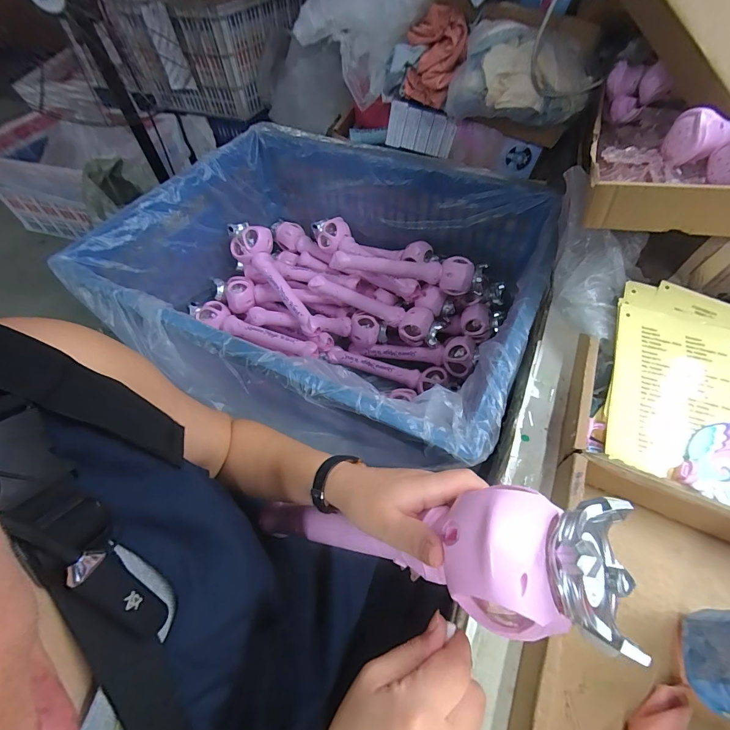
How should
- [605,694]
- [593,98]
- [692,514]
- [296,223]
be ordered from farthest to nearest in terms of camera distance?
[296,223], [593,98], [692,514], [605,694]

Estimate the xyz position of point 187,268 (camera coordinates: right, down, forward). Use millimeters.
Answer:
(-435, -236, 877)

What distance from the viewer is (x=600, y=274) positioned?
48.1cm

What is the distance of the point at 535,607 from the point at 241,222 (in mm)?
979

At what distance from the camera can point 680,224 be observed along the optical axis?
0.413 m

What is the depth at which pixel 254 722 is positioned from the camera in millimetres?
322

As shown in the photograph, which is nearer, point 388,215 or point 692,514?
point 692,514

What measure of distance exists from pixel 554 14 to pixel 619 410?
662 millimetres

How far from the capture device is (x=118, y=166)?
1.214 m

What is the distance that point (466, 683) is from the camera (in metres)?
0.209

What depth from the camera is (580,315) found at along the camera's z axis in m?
0.481

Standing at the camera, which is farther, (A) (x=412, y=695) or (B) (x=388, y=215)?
(B) (x=388, y=215)

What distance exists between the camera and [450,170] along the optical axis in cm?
77.0

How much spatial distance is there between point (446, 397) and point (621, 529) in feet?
0.757

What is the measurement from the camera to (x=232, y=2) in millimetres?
1269

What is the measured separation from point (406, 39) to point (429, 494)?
33.40 inches

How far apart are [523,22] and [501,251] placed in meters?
0.410

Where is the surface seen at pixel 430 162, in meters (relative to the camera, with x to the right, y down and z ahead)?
(0.144, -0.446, 0.790)

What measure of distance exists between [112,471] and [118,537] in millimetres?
38

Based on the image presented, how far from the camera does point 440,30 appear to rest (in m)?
0.681

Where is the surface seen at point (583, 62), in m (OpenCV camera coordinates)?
(0.374, -0.517, 0.612)

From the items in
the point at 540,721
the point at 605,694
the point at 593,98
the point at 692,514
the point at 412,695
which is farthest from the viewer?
the point at 593,98

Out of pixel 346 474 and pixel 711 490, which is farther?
pixel 711 490
